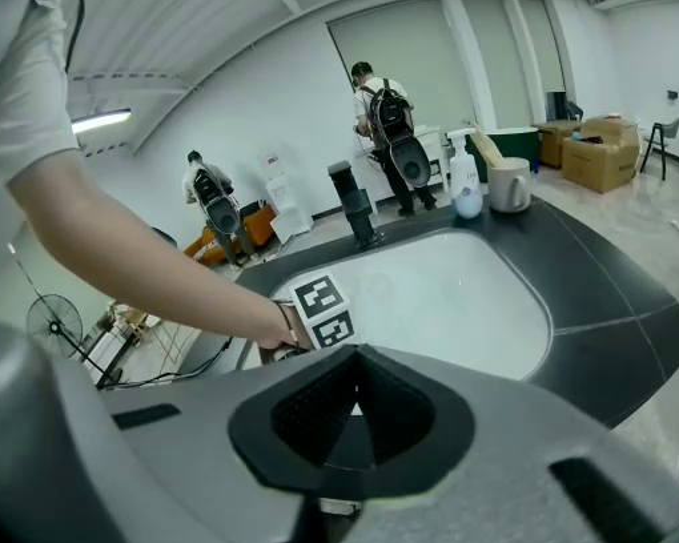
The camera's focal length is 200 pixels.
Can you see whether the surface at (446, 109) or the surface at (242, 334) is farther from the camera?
The surface at (446, 109)
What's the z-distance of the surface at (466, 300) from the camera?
0.8 ft
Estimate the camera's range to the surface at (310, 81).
6.6 ft
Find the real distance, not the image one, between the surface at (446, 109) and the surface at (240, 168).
10.6 ft
